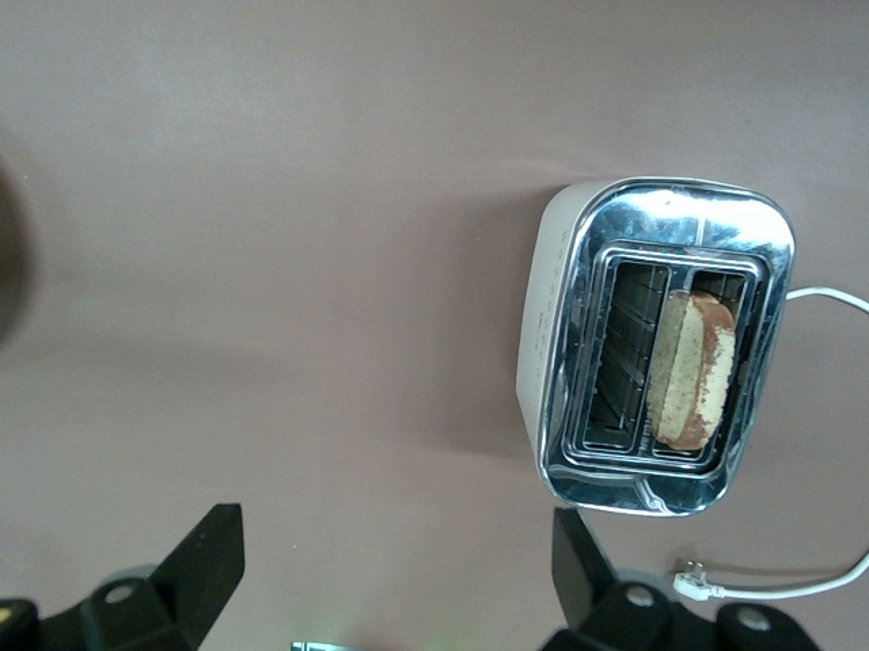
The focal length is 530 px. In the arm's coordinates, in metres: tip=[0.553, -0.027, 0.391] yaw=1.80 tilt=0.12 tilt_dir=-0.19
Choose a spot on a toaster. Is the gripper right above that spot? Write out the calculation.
Toaster: pixel (626, 243)
Spot straight below the gripper: (441, 299)
Gap right in the image ≈ 0.130 m
Gap up in the image ≈ 0.069 m
Image right, in the arm's axes = (cos(yaw), sin(yaw)) = (cos(1.80), sin(1.80)) = (-0.227, 0.974)
Image up, in the arm's axes = (-sin(yaw), cos(yaw)) = (-0.974, -0.227)
Move = gap right × image right + gap up × image up = 0.130 × (-0.227, 0.974) + 0.069 × (-0.974, -0.227) = (-0.097, 0.111) m
Target = tip + move = (0.553, -0.027) + (-0.097, 0.111) = (0.456, 0.084) m
Length of the move = √((-0.097)² + 0.111²) = 0.147 m
Lined up (within 0.02 m)? 0.147 ≥ 0.02, so no
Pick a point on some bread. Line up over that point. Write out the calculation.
Bread: pixel (693, 356)
Spot straight below the gripper: (441, 299)
Gap right in the image ≈ 0.167 m
Gap up in the image ≈ -0.001 m
Image right, in the arm's axes = (cos(yaw), sin(yaw)) = (cos(1.80), sin(1.80)) = (-0.227, 0.974)
Image up, in the arm's axes = (-sin(yaw), cos(yaw)) = (-0.974, -0.227)
Move = gap right × image right + gap up × image up = 0.167 × (-0.227, 0.974) + (-0.001) × (-0.974, -0.227) = (-0.037, 0.163) m
Target = tip + move = (0.553, -0.027) + (-0.037, 0.163) = (0.516, 0.136) m
Length of the move = √((-0.037)² + 0.163²) = 0.167 m
Lined up to begin with (within 0.02 m)? 0.167 ≥ 0.02, so no
